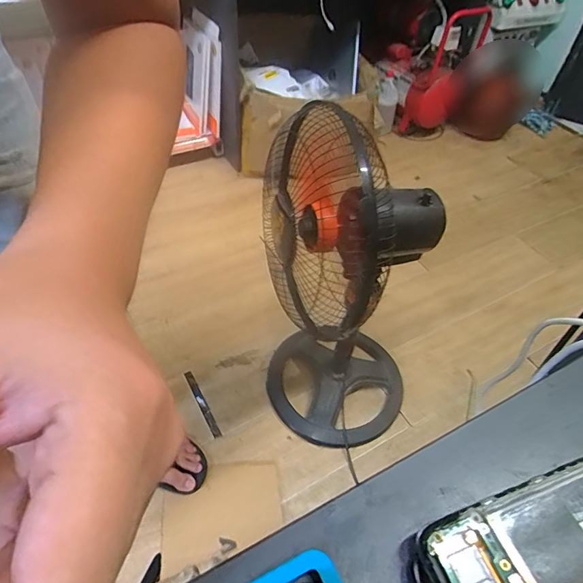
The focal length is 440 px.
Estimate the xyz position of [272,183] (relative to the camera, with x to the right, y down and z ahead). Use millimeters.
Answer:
(-30, -172, 695)

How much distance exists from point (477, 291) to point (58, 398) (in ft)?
4.330

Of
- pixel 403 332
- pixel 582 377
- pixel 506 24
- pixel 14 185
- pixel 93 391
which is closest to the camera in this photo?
pixel 93 391

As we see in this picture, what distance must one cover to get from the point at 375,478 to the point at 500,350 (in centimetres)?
113.1

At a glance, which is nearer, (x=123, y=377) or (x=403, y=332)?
(x=123, y=377)

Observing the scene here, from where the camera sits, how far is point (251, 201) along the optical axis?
151.0cm

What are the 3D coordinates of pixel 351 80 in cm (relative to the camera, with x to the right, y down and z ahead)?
(22.5, -80.0, 165.0)

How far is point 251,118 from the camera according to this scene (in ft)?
4.741

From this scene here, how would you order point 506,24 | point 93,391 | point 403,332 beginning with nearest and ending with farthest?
point 93,391 < point 403,332 < point 506,24

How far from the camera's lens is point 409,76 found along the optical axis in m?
1.758

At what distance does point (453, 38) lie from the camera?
1645mm

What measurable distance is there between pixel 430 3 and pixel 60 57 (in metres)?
1.900

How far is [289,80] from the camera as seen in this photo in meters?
1.552

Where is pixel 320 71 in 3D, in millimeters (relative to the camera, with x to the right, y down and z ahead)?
(114, -868, 1723)

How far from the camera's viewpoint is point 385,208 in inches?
21.69

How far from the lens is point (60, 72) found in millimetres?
276

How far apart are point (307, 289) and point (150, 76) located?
1.689 ft

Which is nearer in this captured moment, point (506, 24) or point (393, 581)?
point (393, 581)

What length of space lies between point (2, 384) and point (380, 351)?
3.452 ft

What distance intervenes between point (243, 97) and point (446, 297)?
0.920m

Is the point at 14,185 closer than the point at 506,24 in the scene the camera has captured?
Yes

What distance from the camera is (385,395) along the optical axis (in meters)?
1.049

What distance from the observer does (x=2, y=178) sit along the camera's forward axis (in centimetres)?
45.1
